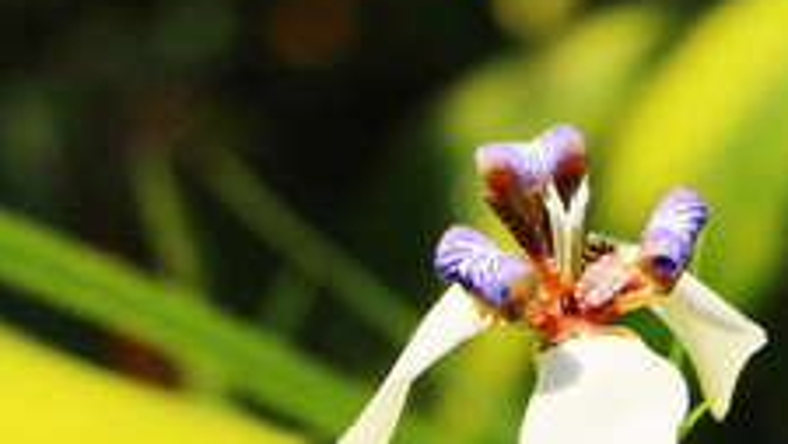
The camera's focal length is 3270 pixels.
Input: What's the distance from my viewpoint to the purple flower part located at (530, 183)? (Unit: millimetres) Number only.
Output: 319
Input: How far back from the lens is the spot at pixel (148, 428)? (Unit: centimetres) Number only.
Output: 47.3
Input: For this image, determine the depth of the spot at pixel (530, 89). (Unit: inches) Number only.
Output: 26.8
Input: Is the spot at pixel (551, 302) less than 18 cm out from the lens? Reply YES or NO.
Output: NO
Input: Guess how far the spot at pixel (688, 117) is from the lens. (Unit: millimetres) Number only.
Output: 614
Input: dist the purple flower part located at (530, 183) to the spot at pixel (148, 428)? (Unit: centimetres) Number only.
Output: 16.5
